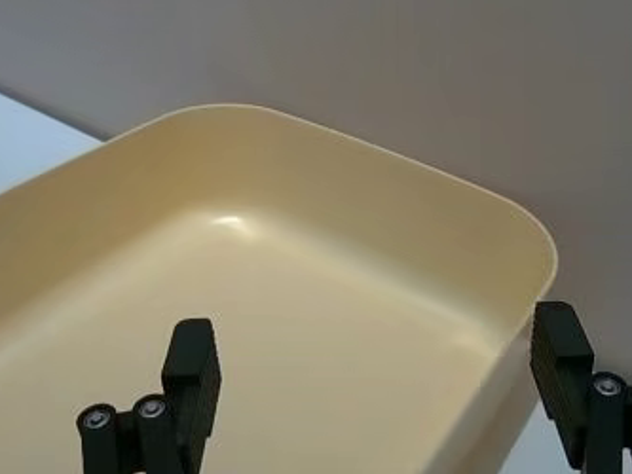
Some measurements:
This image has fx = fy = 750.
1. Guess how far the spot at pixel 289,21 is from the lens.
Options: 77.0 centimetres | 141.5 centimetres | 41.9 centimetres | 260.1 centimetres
41.9 centimetres
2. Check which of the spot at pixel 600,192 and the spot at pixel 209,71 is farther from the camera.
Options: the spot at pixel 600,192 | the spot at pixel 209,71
the spot at pixel 209,71
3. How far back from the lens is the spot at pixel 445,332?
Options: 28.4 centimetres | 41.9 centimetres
41.9 centimetres
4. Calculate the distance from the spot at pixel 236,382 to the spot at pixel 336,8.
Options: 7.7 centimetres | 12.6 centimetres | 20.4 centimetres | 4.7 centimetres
20.4 centimetres
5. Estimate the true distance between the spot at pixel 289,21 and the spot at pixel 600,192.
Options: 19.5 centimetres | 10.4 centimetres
19.5 centimetres
